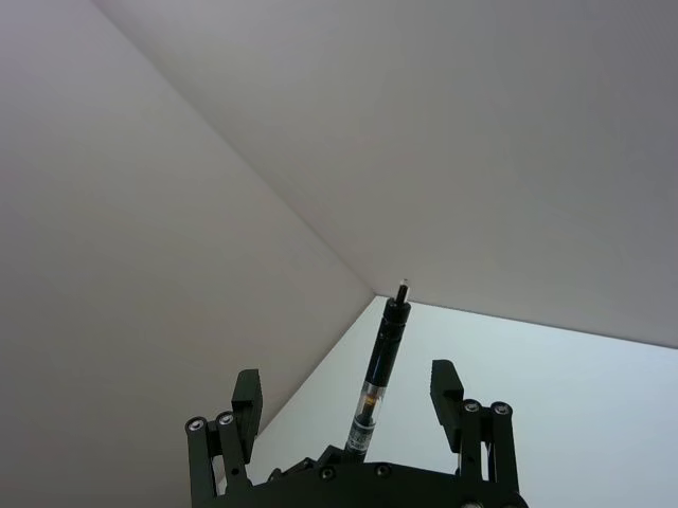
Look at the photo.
Prompt: Depth estimate for pixel (118,442), please. Measure in cm.
Response: 80.3

Prompt: Under 40 cm from the camera, pixel (530,59)? Return a boolean.
Response: true

Prompt: Is it pixel (315,449) or pixel (494,393) that's farther from the camera?
Response: pixel (315,449)

Prompt: What distance is pixel (289,177) from the camera at? Measure in cm.
Response: 76.3

